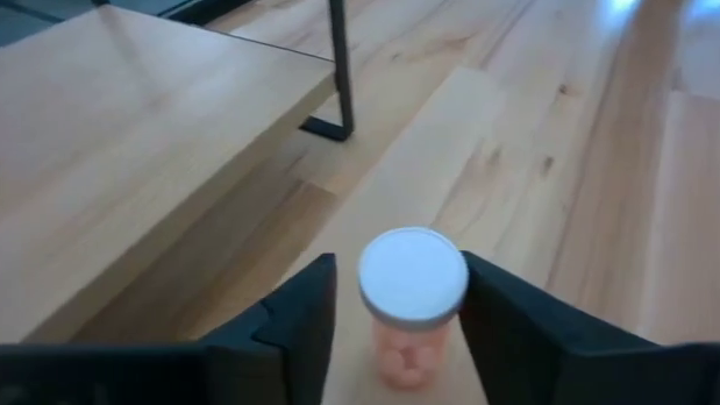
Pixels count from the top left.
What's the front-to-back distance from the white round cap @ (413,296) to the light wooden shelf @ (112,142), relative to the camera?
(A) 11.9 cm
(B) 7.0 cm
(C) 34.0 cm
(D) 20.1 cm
B
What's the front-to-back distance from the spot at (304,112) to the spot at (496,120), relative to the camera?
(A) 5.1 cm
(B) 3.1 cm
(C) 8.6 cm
A
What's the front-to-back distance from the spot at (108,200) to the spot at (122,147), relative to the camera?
2.0 cm
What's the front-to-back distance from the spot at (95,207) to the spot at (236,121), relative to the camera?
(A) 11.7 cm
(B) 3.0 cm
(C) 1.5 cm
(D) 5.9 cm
B
